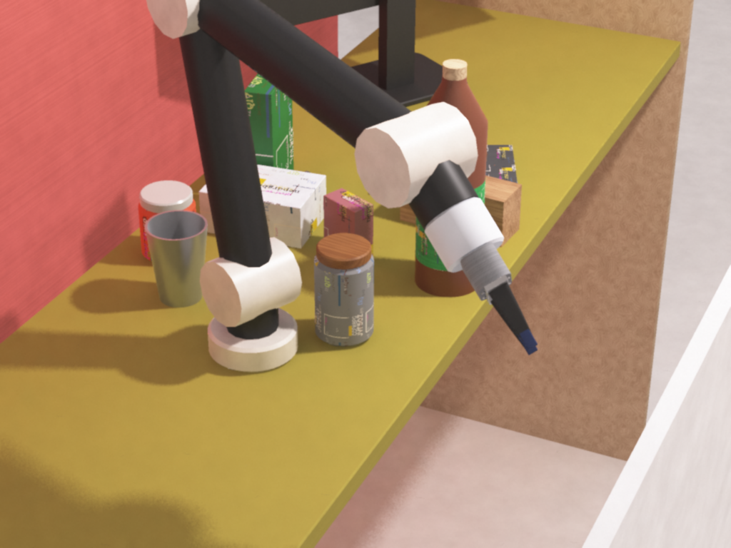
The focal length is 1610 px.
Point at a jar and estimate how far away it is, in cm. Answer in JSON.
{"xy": [344, 290], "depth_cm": 195.2}
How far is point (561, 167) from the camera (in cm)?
242.6
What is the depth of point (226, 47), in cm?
176.3
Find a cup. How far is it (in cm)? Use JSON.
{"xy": [178, 255], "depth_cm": 203.1}
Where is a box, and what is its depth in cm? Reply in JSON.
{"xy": [348, 215], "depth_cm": 214.9}
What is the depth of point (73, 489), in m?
1.758
